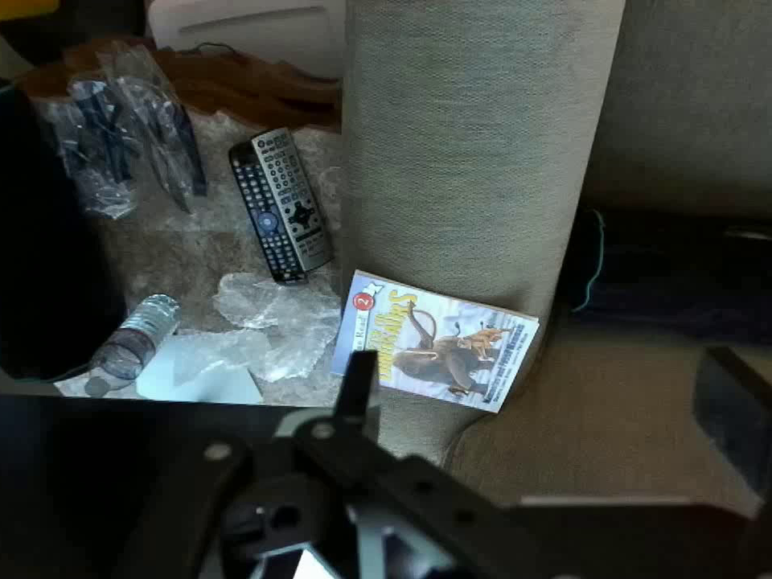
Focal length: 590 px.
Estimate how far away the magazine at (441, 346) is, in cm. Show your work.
Actual span ≈ 23.6 cm
Edge pixels: (342, 320), (519, 367)
Span in pixels = √((519 − 342)² + (367 − 320)²) = 183 px
Depth = focal length × actual span / span in pixels = 590 × 23.6 / 183 = 76.1 cm
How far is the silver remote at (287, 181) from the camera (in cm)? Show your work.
Actual span ≈ 19.4 cm
Edge pixels: (268, 132), (320, 265)
Span in pixels = √((320 − 268)² + (265 − 132)²) = 143 px
Depth = focal length × actual span / span in pixels = 590 × 19.4 / 143 = 80.0 cm
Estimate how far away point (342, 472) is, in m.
0.102
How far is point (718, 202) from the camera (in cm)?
88.4
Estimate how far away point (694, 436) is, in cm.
78.6
